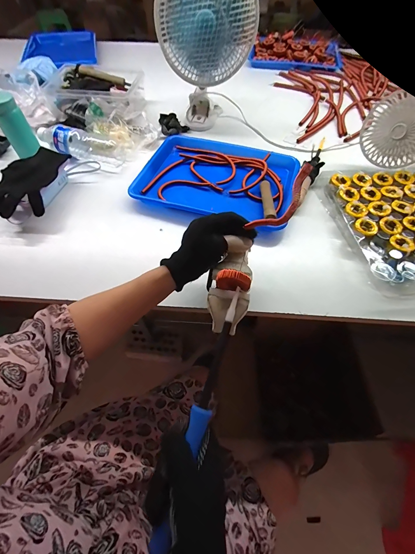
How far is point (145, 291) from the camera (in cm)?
34.6

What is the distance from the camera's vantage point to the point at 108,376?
40.16 inches

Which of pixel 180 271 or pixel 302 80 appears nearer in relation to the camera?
pixel 180 271

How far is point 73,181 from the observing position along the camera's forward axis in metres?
0.606

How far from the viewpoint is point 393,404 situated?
108.8 cm

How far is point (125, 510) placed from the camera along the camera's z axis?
1.206ft

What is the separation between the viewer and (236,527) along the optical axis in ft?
1.491

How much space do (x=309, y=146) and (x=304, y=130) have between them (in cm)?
7.5

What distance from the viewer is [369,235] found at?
47.5 centimetres

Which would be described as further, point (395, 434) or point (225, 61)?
point (395, 434)

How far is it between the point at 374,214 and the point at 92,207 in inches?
22.59

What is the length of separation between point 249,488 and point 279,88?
1.115 meters

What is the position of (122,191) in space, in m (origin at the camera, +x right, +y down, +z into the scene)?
(-0.192, -0.193, 0.592)

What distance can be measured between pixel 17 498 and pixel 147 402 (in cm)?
32.8

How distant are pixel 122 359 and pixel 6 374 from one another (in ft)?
2.808

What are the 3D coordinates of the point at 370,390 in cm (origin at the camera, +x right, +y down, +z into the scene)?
(74.2, 51.4, 119.8)

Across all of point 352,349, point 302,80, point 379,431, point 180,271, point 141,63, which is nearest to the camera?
point 180,271

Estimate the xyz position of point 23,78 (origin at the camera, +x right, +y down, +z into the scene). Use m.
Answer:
(-0.539, -0.581, 0.772)

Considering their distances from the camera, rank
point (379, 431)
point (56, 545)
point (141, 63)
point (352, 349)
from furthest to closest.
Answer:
1. point (141, 63)
2. point (352, 349)
3. point (379, 431)
4. point (56, 545)

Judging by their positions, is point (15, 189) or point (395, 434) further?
point (395, 434)

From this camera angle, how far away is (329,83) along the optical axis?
894mm

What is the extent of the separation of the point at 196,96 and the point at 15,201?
531mm

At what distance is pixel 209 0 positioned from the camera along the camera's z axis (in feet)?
1.711
